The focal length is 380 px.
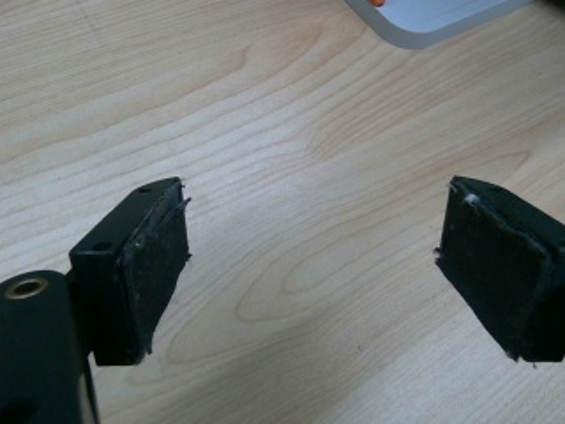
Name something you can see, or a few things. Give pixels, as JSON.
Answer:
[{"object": "rack", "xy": [428, 18]}]

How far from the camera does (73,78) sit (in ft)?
0.649

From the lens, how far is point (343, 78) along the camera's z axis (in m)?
0.214

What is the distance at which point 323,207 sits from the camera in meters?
0.178

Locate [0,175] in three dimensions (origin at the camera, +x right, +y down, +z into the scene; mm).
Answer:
(-125, -16, 171)

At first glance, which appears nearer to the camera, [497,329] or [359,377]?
[497,329]

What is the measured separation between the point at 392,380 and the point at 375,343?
0.049 ft

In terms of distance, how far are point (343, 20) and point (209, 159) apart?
0.130m

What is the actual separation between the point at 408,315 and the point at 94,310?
0.126m

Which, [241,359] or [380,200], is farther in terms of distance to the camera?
[380,200]

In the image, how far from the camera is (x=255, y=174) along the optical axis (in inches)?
7.19

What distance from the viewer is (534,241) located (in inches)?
2.91

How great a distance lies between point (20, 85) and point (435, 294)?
0.730 feet

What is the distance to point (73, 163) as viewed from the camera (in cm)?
17.7

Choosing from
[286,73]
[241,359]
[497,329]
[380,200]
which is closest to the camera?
[497,329]

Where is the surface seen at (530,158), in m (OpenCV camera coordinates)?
(0.133, -0.029, 0.202)

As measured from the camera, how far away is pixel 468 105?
8.46 inches

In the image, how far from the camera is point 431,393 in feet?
0.482
